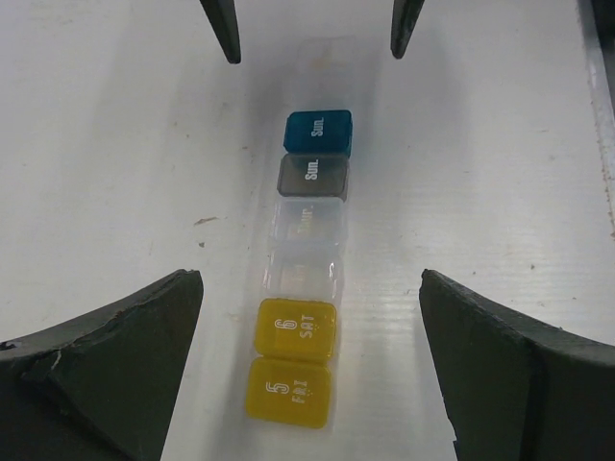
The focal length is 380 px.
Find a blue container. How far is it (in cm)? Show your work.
Pixel: (319, 132)
Opposite edges: (285, 129), (351, 133)
Span in pixels = sqrt((351 - 285)^2 + (133 - 129)^2) = 66 px
Real span ≈ 4.0 cm
Distance from the camera = focal length * real span / span in pixels = 380 * 4.0 / 66 = 23.0 cm
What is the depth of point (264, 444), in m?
0.194
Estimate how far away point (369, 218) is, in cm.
22.3
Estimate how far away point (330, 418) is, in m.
0.192
